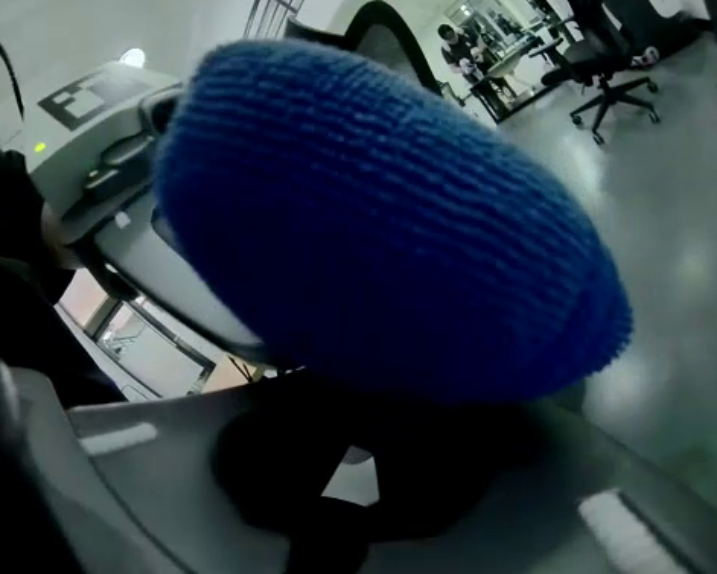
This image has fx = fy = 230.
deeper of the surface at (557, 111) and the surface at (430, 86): surface at (557, 111)
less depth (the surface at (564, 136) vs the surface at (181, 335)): surface at (564, 136)
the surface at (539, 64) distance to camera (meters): 1.37
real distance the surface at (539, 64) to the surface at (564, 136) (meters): 1.47
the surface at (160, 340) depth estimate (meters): 3.31
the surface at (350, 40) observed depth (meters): 0.28
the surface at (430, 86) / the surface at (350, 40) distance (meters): 0.18
